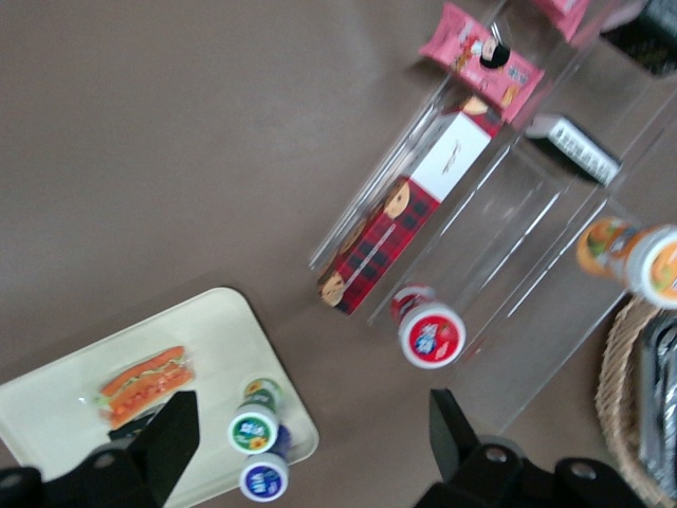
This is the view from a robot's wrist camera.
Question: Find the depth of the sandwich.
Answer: 18.6 inches

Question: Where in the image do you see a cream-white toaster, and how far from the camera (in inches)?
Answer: I can't tell, because I don't see any cream-white toaster.

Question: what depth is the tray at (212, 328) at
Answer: 20.6 inches

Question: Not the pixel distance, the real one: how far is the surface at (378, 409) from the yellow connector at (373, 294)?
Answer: I can't spot any yellow connector.

